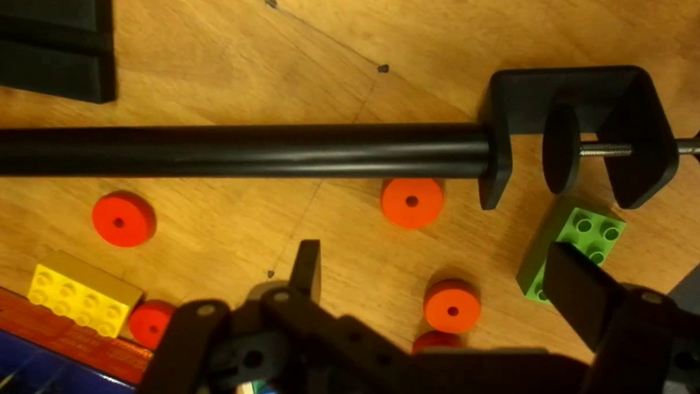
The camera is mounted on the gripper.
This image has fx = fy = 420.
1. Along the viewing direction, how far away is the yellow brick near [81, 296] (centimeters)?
28.3 cm
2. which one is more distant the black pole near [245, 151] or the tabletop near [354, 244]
the tabletop
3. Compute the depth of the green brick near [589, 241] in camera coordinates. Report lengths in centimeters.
23.2 cm
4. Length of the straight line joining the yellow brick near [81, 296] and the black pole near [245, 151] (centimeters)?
16.6 cm
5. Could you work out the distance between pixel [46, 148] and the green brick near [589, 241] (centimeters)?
30.3 cm
